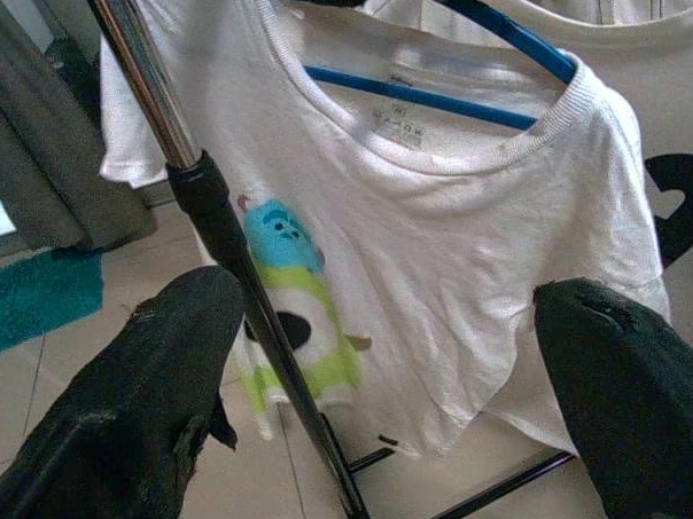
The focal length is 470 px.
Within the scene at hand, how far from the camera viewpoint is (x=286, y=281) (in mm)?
481

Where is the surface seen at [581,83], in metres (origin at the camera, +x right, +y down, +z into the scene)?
(0.109, -0.082, 0.213)

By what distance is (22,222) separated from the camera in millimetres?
1171

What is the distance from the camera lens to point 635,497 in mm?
71

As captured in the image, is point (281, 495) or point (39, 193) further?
point (39, 193)

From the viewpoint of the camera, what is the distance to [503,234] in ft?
0.979

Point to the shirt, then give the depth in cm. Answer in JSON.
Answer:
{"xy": [435, 210], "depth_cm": 30.2}

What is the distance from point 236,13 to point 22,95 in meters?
1.003

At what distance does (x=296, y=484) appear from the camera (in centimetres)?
88.5

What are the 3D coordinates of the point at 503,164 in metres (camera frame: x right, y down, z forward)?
(0.086, -0.053, 0.254)

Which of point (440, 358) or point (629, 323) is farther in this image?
point (440, 358)

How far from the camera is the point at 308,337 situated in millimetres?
537

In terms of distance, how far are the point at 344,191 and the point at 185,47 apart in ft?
0.480

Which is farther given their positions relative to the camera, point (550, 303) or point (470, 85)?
point (470, 85)

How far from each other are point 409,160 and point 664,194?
0.201m

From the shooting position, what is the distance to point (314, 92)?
0.291 metres

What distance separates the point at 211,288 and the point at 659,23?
0.314 metres

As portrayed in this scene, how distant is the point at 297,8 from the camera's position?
10.93 inches
